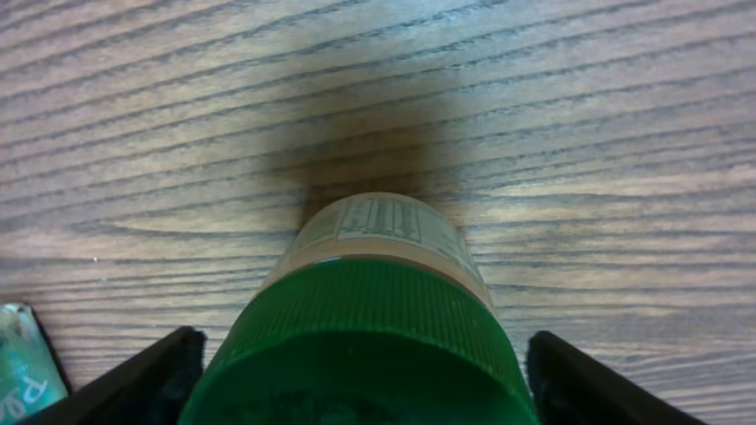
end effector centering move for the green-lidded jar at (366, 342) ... left by 0.1 centimetres, up by 2.9 centimetres
